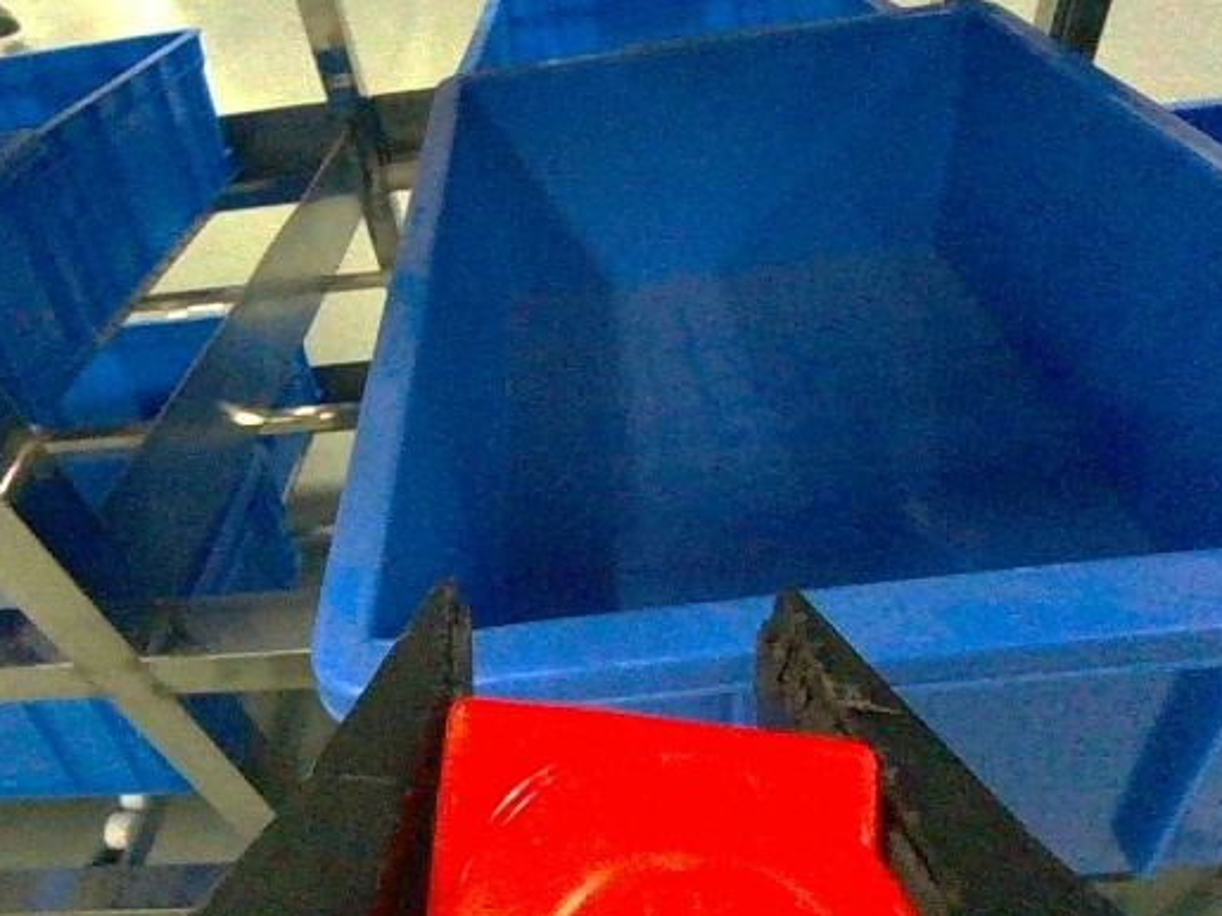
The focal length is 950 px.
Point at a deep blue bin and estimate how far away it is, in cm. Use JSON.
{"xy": [587, 15], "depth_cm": 100.0}
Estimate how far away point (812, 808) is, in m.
0.066
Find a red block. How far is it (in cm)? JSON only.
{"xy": [592, 827], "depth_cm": 6.6}
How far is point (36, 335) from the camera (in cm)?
68.1
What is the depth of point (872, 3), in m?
0.727
